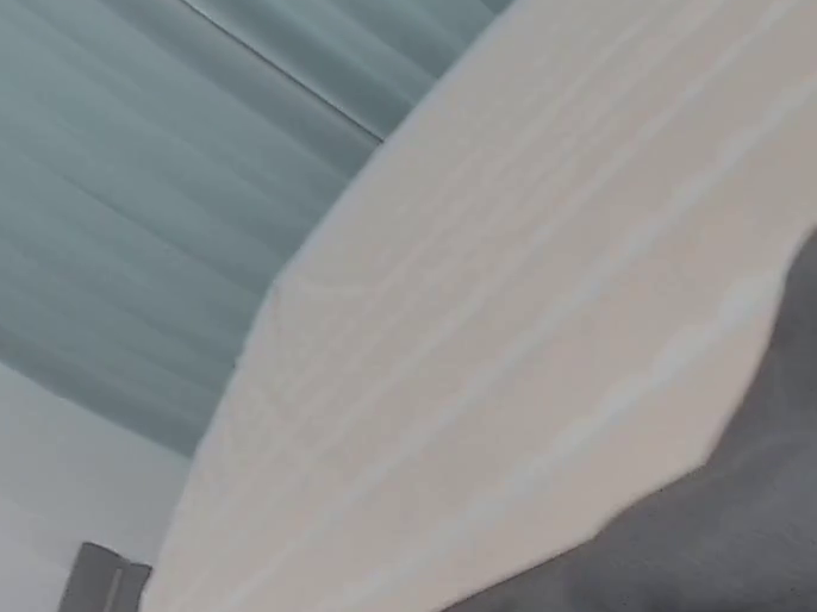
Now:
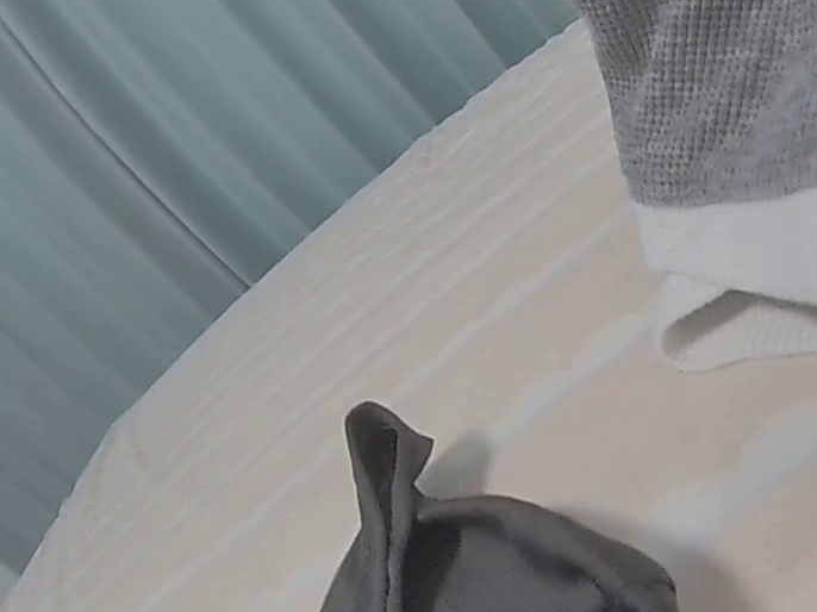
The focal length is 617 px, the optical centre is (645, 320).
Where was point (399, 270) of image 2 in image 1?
[612, 44]
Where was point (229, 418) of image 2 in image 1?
[450, 203]
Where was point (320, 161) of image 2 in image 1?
[436, 11]
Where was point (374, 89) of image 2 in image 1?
out of view
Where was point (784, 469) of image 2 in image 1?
out of view
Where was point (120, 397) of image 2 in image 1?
[264, 267]
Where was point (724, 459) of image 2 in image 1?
out of view
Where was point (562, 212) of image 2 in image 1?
out of view
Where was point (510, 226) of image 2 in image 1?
out of view
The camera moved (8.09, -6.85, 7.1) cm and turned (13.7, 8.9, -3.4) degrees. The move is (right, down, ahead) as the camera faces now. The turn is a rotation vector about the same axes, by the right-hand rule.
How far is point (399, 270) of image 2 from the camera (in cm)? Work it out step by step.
Match in image 1: (612, 44)
Lens distortion: too large to triangulate
Depth ≈ 40.7 cm
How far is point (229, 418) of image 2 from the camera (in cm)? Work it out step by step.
Match in image 1: (450, 203)
Lens distortion: too large to triangulate
Depth ≈ 42.5 cm
